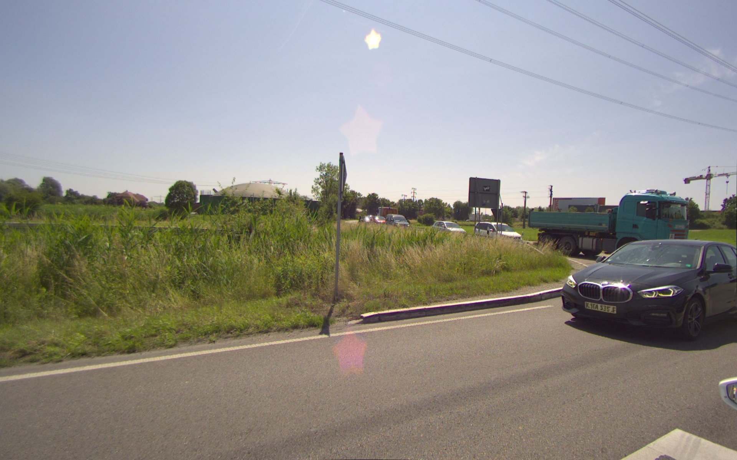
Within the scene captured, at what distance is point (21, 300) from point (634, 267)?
10.1 metres

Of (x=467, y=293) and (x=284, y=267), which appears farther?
(x=284, y=267)

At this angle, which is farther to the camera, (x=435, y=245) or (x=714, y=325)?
(x=435, y=245)

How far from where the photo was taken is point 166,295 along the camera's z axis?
23.1 ft

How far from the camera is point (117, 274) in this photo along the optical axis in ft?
23.2

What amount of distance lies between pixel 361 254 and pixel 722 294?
267 inches

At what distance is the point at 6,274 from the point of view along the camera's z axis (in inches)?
246

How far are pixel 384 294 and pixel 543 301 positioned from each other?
3678 mm

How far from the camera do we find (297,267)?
8710 millimetres

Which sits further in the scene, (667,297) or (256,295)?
(256,295)

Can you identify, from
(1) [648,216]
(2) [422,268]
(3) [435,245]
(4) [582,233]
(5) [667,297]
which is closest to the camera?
(5) [667,297]

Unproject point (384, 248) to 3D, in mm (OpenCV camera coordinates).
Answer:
(379, 425, 10885)

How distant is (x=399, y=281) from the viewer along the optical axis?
9.30m

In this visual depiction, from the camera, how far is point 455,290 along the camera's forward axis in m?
8.16

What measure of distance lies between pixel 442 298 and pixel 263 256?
4.79 meters

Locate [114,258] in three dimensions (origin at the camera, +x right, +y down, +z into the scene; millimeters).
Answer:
(-4895, 477, 7200)

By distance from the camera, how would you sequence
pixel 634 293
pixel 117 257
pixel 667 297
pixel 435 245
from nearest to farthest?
pixel 667 297 → pixel 634 293 → pixel 117 257 → pixel 435 245

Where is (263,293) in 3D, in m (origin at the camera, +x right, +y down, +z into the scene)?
(-2.24, 1.20, 7.83)

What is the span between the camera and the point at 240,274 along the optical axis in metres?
7.60

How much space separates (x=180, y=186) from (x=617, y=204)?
71.6 metres

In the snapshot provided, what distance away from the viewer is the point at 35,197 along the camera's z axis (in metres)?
61.4

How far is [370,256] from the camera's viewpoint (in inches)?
437

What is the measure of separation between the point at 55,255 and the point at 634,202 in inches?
860
